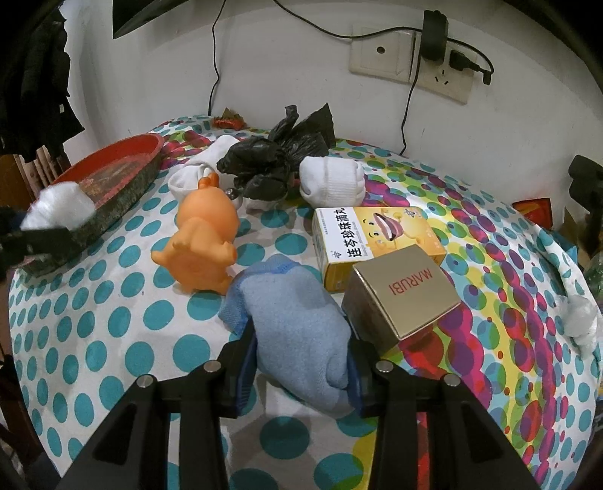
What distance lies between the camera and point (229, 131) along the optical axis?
1.190 feet

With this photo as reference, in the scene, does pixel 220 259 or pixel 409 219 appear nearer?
pixel 220 259

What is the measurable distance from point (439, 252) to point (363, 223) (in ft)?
0.184

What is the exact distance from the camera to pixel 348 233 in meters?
0.142

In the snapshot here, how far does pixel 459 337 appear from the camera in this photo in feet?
0.402

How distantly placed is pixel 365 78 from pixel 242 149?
24.9cm

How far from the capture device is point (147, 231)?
0.619 ft

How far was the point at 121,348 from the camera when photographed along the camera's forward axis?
115 millimetres

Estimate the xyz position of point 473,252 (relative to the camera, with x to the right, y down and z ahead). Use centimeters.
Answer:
(16.8, -0.8, 17.4)

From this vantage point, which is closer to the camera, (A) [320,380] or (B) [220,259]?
(A) [320,380]

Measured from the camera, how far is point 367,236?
0.140m

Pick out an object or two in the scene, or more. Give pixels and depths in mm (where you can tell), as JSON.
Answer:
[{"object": "small red wrapper", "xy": [228, 121], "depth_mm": 367}, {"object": "round table", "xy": [113, 339], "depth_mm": 118}, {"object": "yellow medicine box", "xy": [377, 238], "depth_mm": 140}, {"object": "socket plate", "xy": [411, 60]}, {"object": "black plastic bag", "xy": [279, 162], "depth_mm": 152}, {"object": "gold MARUBI box", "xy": [407, 298], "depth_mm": 96}]

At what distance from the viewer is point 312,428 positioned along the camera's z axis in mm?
94

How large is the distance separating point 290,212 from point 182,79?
1.512 feet

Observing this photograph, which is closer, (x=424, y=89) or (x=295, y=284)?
(x=295, y=284)

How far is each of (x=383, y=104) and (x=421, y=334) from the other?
1.010 feet

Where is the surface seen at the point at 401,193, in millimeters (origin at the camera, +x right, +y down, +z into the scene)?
(115, -74, 230)

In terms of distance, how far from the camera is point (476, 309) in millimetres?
135
